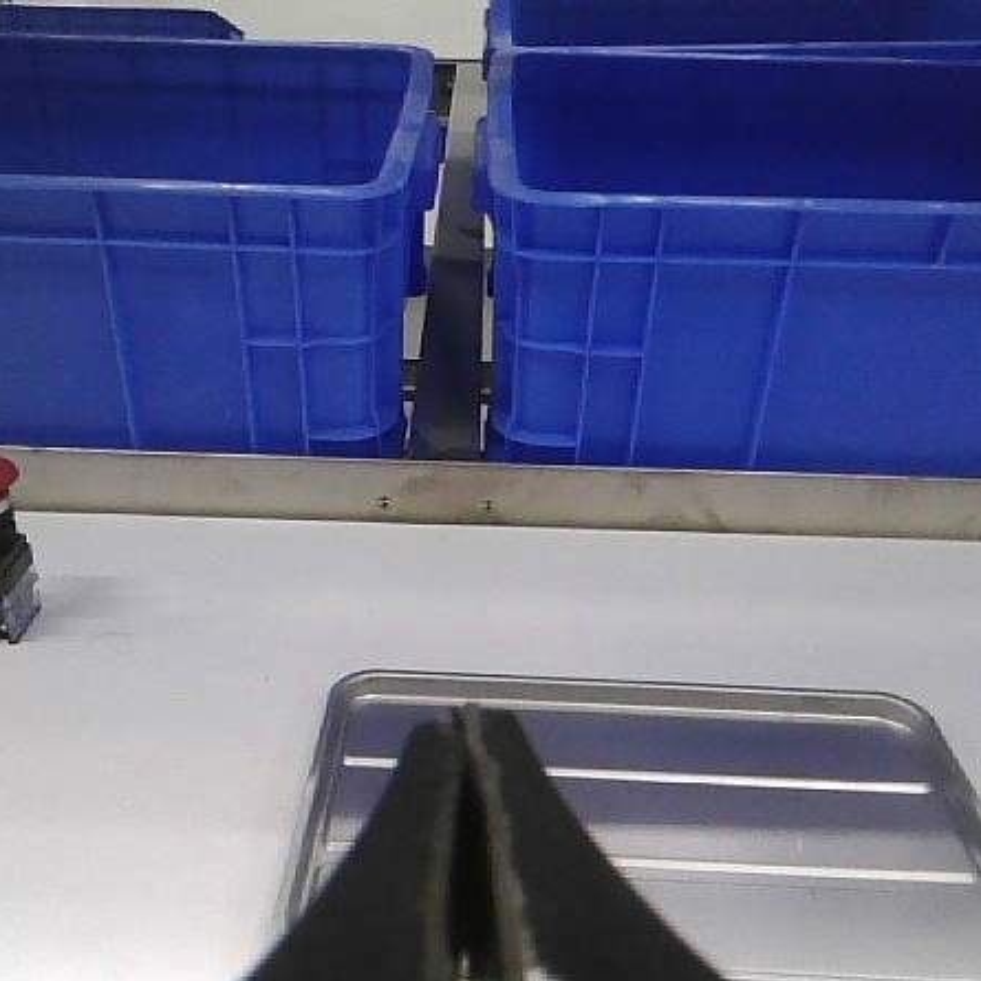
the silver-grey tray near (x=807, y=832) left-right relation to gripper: right
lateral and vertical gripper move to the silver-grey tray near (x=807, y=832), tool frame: right by 12.2 cm; down by 17.0 cm
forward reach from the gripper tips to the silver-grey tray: 21.9 cm
